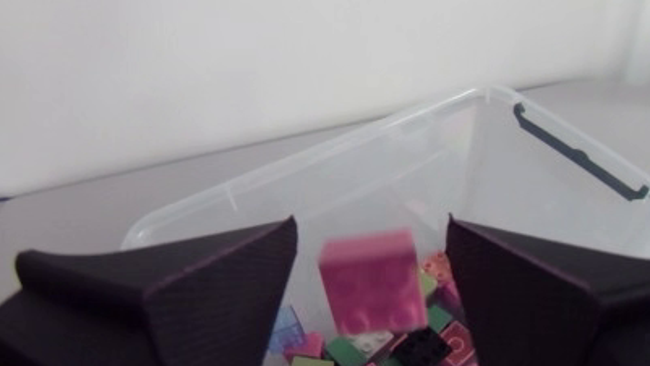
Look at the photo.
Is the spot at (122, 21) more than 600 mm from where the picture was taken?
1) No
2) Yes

1

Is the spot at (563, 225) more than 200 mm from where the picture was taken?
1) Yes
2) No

1

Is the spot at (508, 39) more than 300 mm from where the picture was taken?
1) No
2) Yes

2

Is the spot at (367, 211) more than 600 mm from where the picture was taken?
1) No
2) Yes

1

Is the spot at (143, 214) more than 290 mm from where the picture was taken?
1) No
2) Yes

2

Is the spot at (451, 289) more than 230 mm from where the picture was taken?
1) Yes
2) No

1

